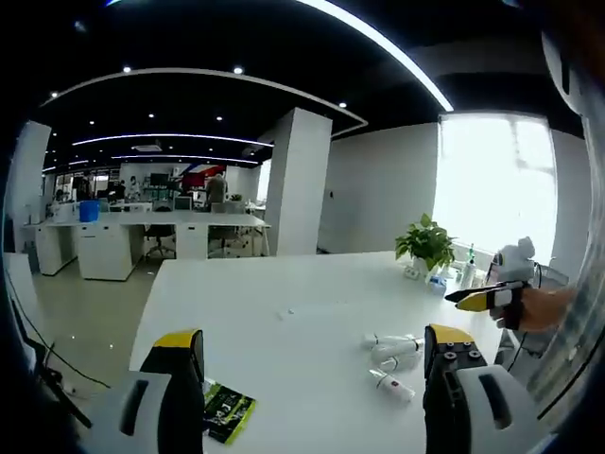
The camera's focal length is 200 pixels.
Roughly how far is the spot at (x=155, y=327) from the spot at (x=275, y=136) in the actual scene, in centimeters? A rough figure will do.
Around 329 centimeters
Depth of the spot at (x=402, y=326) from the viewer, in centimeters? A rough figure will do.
Around 57 centimeters
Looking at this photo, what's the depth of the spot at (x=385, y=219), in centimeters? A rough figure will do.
Around 290 centimeters
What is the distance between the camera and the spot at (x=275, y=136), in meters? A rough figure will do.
Around 3.01 meters
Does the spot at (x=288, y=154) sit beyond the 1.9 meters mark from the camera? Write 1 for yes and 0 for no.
1
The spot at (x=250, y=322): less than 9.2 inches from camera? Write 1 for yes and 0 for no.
0
